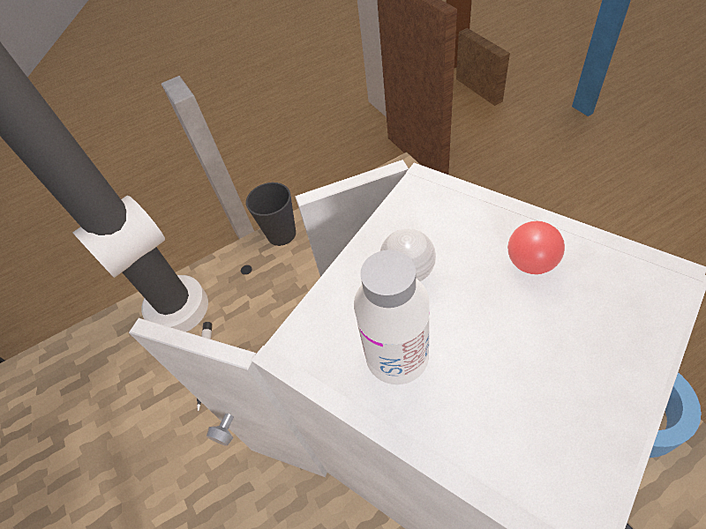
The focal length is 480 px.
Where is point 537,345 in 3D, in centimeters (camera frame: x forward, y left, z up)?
(33.5, -12.8, -5.6)

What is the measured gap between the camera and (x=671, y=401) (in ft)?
1.991

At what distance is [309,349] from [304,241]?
0.526m

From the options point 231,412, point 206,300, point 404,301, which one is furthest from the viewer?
point 206,300

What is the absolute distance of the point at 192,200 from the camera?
2352 millimetres

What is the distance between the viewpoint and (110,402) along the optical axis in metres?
0.727

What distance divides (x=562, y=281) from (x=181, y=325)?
59.2 centimetres

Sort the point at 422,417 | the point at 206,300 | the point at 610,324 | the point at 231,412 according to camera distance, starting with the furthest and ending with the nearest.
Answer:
the point at 206,300 > the point at 231,412 > the point at 610,324 > the point at 422,417

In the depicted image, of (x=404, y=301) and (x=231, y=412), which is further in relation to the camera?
(x=231, y=412)

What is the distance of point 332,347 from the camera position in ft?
1.159

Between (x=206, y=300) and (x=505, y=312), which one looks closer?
(x=505, y=312)

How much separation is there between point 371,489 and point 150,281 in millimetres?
425

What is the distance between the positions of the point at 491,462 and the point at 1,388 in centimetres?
79.8

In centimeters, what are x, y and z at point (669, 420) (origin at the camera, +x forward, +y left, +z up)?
(60.9, -39.9, -19.7)

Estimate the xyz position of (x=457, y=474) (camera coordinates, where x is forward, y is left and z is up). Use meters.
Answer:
(0.292, -0.063, -0.127)

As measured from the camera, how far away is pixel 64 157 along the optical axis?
21.35 inches

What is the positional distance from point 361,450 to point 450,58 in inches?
64.62

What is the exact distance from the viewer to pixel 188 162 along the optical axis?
252.6 cm

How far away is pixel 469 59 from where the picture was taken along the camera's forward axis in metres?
2.483

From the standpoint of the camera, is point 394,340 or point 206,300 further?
point 206,300

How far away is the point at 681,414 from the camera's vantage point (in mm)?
575

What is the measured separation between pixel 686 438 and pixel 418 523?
335 millimetres

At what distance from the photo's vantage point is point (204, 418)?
0.694 m
